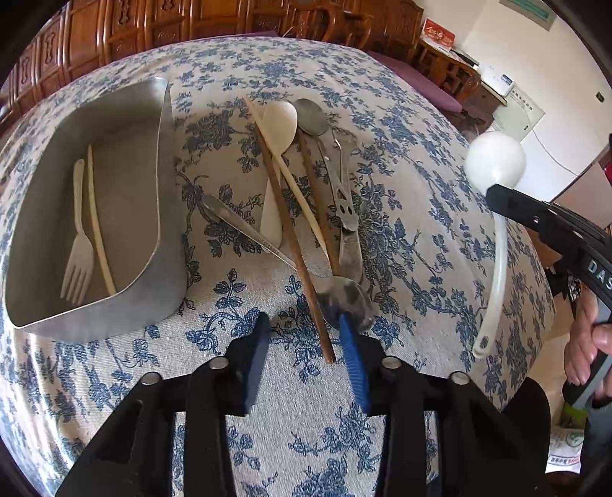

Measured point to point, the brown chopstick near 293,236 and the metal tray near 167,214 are 8.0 centimetres apart.
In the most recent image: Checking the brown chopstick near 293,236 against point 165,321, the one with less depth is point 165,321.
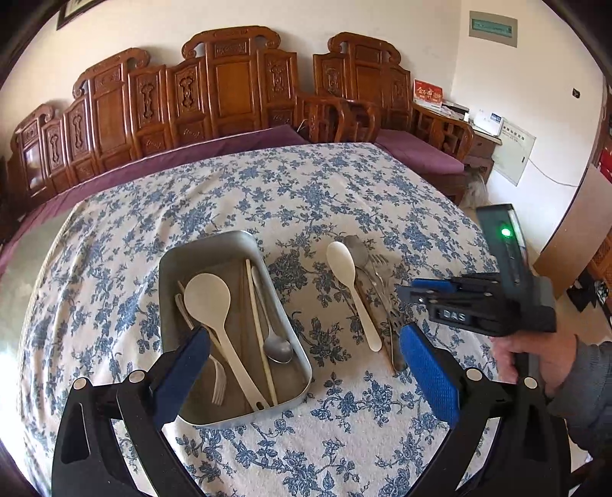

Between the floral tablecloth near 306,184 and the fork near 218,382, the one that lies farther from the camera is the floral tablecloth.
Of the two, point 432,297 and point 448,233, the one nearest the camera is point 432,297.
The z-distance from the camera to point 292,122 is 114.8 centimetres.
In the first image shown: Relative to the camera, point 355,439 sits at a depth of 10.9 centimetres.
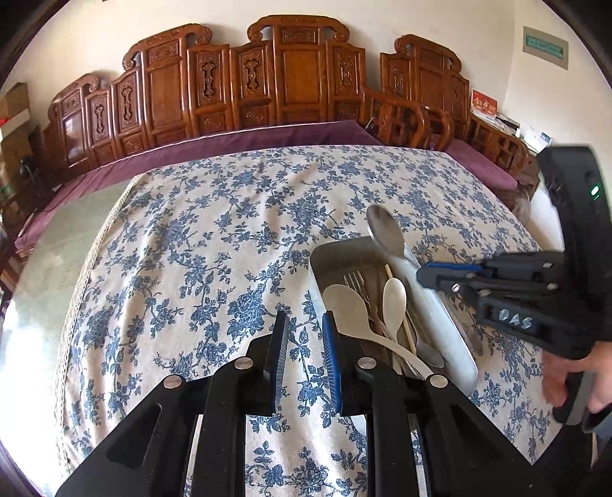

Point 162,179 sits 47.8 centimetres from the camera.
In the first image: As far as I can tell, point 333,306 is 13.6 centimetres from the camera.
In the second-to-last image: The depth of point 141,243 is 34.2 centimetres.
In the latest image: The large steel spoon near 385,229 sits 19.0 centimetres from the camera.
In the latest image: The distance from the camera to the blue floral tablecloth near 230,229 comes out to 35.8 centimetres.
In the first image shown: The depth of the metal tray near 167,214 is 9.7 centimetres.
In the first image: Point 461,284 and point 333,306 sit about 12.7 centimetres from each other.
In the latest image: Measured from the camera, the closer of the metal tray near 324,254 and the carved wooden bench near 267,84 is the metal tray.
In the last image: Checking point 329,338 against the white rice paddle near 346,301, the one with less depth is point 329,338.
